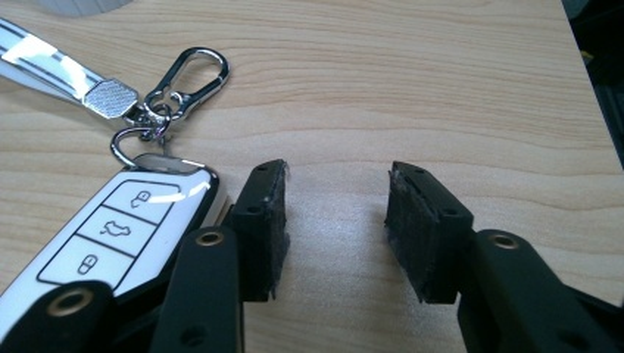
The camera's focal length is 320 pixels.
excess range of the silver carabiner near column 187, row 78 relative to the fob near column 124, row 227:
5.5 centimetres
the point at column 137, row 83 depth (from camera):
14.3 centimetres
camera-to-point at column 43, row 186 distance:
11.7 centimetres
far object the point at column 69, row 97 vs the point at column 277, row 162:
the point at column 69, row 97
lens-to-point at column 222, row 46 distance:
15.7 centimetres
